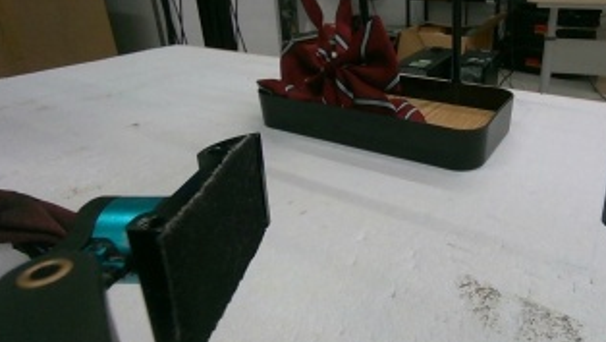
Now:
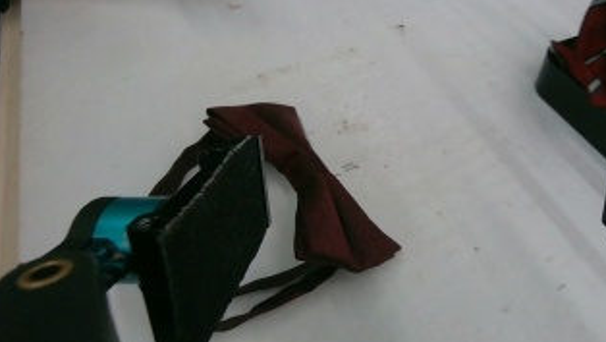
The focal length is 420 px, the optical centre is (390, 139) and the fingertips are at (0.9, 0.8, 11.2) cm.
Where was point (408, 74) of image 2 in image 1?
[144, 147]
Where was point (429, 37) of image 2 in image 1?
[164, 124]
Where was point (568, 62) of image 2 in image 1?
[275, 90]
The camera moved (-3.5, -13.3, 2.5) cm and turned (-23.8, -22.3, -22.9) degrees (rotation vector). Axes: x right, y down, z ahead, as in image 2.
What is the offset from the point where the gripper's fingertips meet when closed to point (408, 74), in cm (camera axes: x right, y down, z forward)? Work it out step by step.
Match in image 1: (144, 147)
Lens distortion: small
With the camera's turn undone = (144, 147) rotated by (23.8, 22.3, 22.9) degrees = (363, -90)
Shift in y = -90 - 74 = -164 px
Pixels from centre = -90 - 139 = -229 px
Depth = (focal length · move down - pixels from centre · move ahead) / shift = (420 · (-13.3) - (-229) · 2.5) / (-164) = (-5586 - (-572.5)) / (-164) = -5013.5 / (-164) = 30.6 cm
Right of the camera = (x - centre x) · depth / focal length = (408 - 390) · 30.6 / 420 = 1.3 cm
Down from the camera = (y - centre y) · depth / focal length = (74 - 139) · 30.6 / 420 = -4.7 cm
From the fingertips = (right, down, depth) - fingertips = (1.3, -4.7, 30.6) - (0.9, 0.8, 11.2) = (0.4, -5.5, 19.4) cm
Is that point where the fingertips would close? no
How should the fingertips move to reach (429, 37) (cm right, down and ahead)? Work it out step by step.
Match in image 1: (164, 124)
Lens distortion: small
With the camera's turn undone = (164, 124) rotated by (23.8, 22.3, 22.9) degrees = (386, -109)
Shift in y = -109 - 37 = -146 px
Pixels from centre = -109 - 139 = -248 px
Depth = (focal length · move down - pixels from centre · move ahead) / shift = (420 · (-13.3) - (-248) · 2.5) / (-146) = (-5586 - (-620)) / (-146) = -4966 / (-146) = 34.0 cm
Right of the camera = (x - centre x) · depth / focal length = (429 - 390) · 34.0 / 420 = 3.2 cm
Down from the camera = (y - centre y) · depth / focal length = (37 - 139) · 34.0 / 420 = -8.3 cm
From the fingertips = (right, down, depth) - fingertips = (3.2, -8.3, 34.0) - (0.9, 0.8, 11.2) = (2.3, -9.1, 22.8) cm
Is that point where the fingertips would close? no
